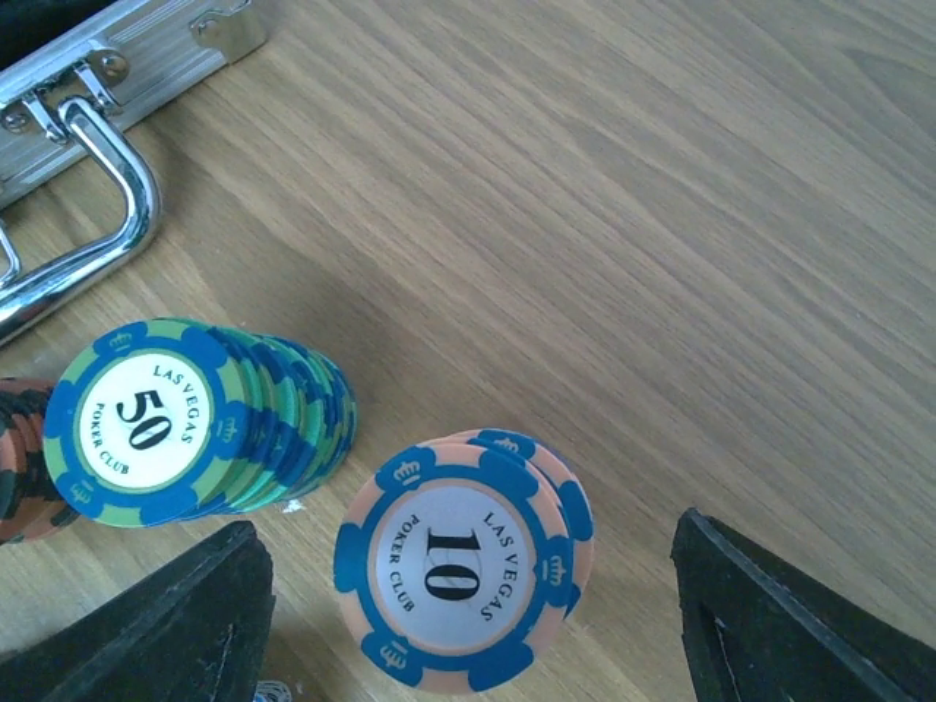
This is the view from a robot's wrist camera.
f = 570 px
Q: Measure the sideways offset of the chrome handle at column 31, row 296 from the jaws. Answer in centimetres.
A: 11.9 centimetres to the left
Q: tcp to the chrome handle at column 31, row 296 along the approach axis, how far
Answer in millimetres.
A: roughly 73 millimetres
